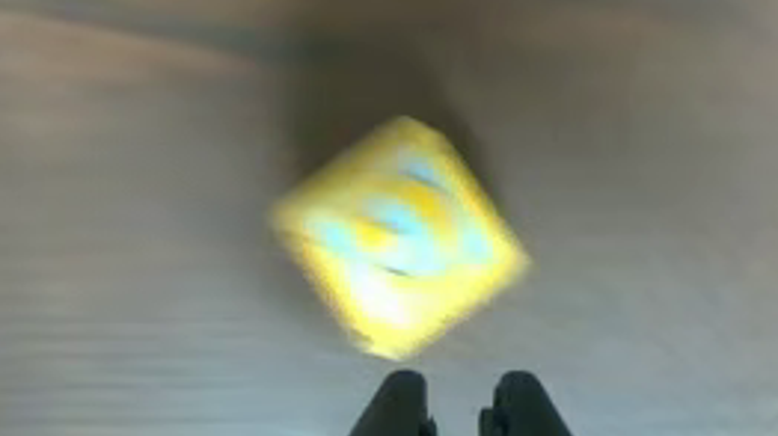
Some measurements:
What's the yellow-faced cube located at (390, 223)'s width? 3.2 centimeters.
